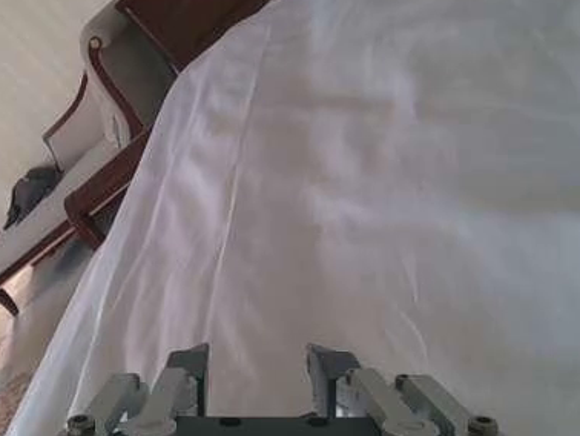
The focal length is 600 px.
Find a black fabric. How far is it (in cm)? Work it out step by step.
Position in the image: (39, 183)
Opposite edges: (8, 212), (54, 166)
Span in the image = √((54 - 8)² + (212 - 166)²) = 65 px
True span ≈ 41.9 cm
Depth = focal length × true span / span in the image = 600 × 41.9 / 65 = 386.8 cm
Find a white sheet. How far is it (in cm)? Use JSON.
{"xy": [447, 165], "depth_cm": 41.6}
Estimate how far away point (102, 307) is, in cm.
71.9
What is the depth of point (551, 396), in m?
0.266
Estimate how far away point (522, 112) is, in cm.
40.0
